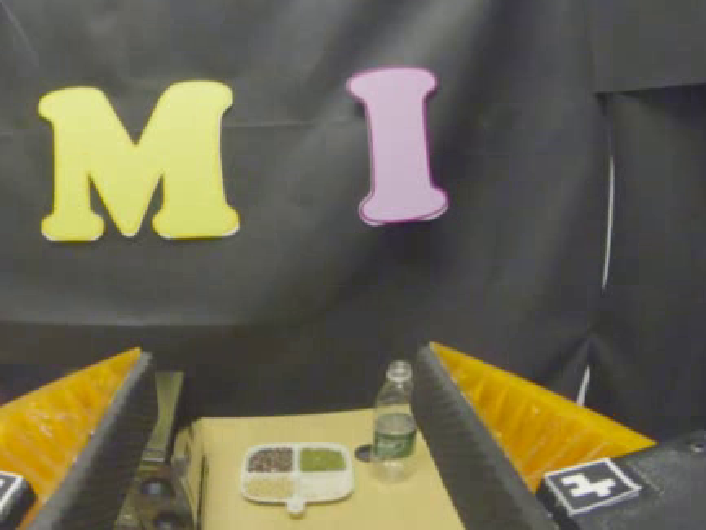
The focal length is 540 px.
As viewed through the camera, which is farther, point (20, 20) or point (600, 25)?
point (600, 25)

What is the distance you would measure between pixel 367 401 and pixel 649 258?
60.5 centimetres

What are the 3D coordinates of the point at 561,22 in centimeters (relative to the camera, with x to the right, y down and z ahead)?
(44.2, -51.7, 87.8)

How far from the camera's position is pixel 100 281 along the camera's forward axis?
0.805 metres

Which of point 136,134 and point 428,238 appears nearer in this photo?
point 136,134

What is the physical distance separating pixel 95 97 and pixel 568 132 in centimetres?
87.6

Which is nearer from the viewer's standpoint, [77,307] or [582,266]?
[77,307]

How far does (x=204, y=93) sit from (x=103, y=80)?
177mm

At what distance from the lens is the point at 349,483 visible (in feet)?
2.158

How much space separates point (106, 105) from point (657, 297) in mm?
1069

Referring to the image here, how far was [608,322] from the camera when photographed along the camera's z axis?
1015 millimetres

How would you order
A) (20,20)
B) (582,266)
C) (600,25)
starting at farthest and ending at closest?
1. (582,266)
2. (600,25)
3. (20,20)

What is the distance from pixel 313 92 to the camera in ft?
2.666

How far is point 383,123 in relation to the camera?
841 mm

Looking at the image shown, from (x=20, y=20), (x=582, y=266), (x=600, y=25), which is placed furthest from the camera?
(x=582, y=266)

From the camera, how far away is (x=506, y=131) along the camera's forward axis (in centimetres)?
90.2

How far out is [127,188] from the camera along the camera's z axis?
78.6 centimetres

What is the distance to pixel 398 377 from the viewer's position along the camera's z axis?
24.81 inches

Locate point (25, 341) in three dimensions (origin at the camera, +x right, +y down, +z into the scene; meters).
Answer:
(-0.564, 0.188, 0.787)

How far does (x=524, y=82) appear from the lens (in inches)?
35.04

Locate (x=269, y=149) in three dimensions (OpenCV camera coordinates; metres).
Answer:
(-0.135, -0.212, 0.820)

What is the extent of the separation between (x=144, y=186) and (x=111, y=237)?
0.112 m

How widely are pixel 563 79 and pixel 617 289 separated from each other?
0.493m
